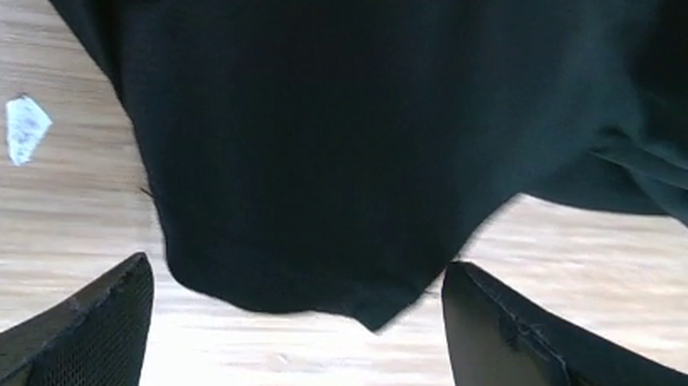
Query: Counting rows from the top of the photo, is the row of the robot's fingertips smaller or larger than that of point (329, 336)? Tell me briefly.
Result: The row number is smaller for the robot's fingertips.
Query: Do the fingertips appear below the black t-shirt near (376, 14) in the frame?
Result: Yes.
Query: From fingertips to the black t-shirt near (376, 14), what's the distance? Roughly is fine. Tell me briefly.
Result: About 61 millimetres.
